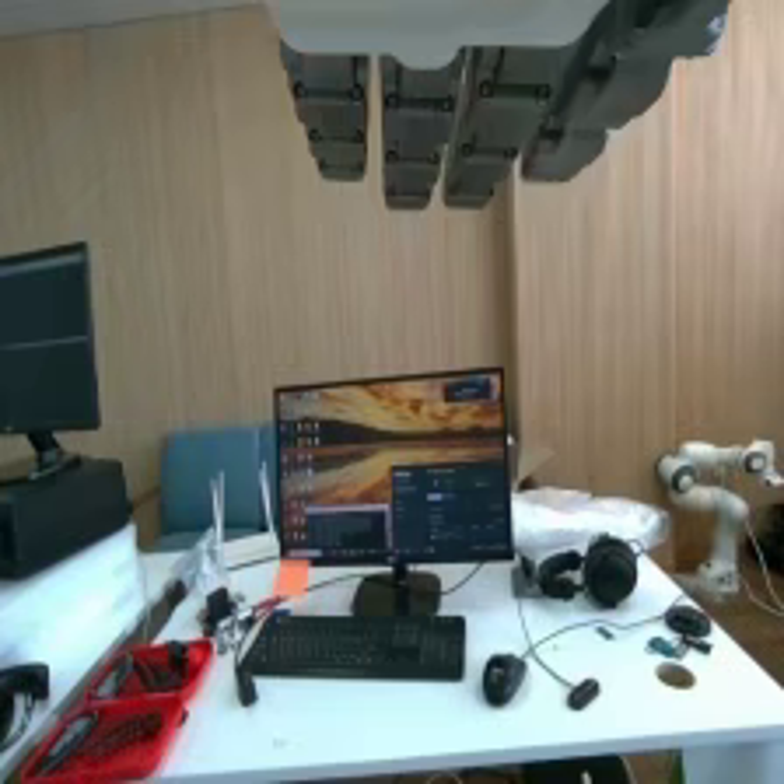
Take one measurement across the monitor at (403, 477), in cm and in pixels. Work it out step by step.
Physical span ≈ 51.5 cm
Edges: (280, 487), (507, 469)
Apparent span = √((507 − 280)² + (487 − 469)²) = 228 px
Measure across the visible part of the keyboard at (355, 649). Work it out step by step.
Physical span ≈ 42.5 cm
Edges: (250, 649), (463, 649)
Apparent span = 463 − 250 = 213 px
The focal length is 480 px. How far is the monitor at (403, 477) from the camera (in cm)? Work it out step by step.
Depth = focal length × physical span / apparent span = 480 × 51.5 / 228 = 108.4 cm
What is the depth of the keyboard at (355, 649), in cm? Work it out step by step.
Depth = focal length × physical span / apparent span = 480 × 42.5 / 213 = 95.8 cm
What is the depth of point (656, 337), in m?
2.457
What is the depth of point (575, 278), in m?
2.425
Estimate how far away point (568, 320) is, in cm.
244.1
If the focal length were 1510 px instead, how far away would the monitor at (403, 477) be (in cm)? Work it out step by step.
Depth = focal length × physical span / apparent span = 1510 × 51.5 / 228 = 341.1 cm
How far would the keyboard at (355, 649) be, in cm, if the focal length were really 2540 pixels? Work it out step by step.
Depth = focal length × physical span / apparent span = 2540 × 42.5 / 213 = 506.8 cm
